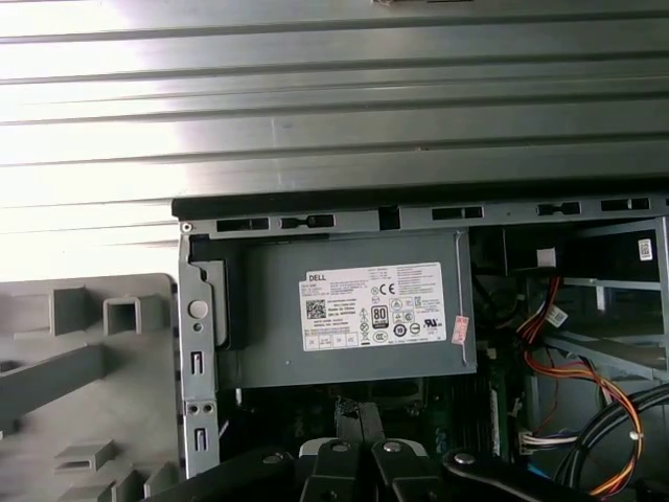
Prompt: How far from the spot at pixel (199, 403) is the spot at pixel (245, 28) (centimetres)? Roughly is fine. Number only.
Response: 34

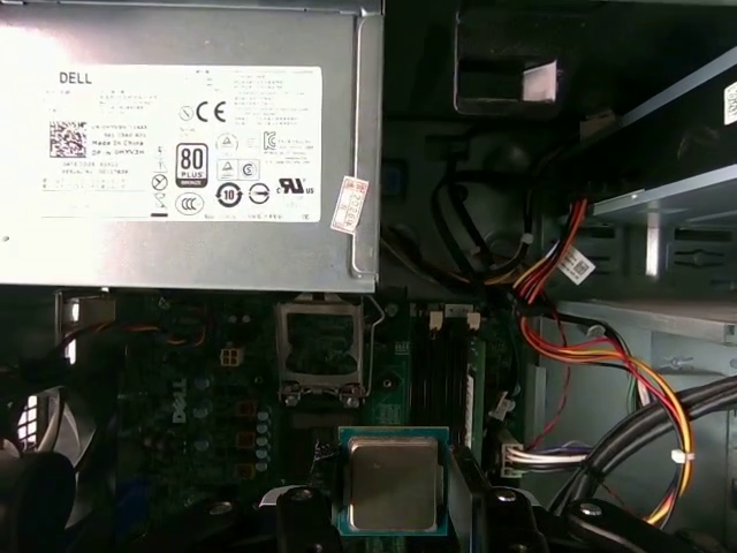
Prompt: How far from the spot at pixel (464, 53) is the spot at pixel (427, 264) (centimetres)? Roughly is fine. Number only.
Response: 14

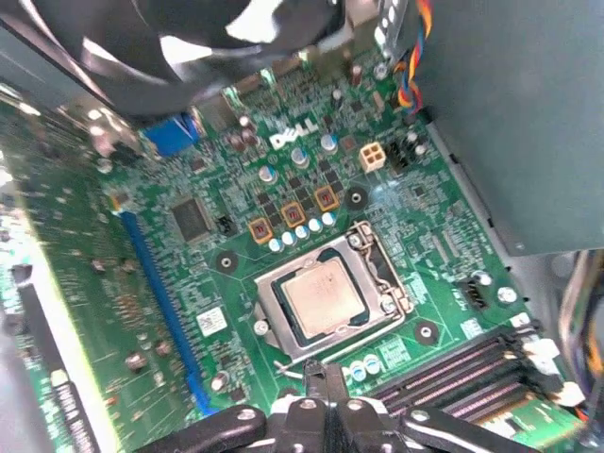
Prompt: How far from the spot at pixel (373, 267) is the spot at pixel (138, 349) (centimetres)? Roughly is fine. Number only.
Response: 11

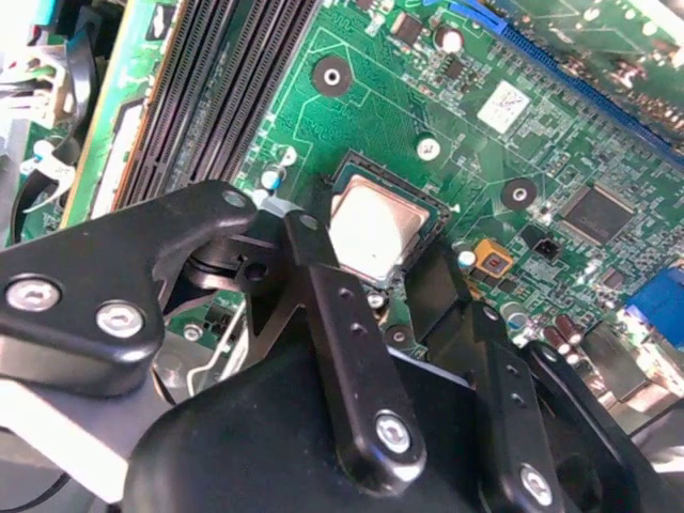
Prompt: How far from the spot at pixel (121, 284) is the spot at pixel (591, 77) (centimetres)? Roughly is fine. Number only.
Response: 12

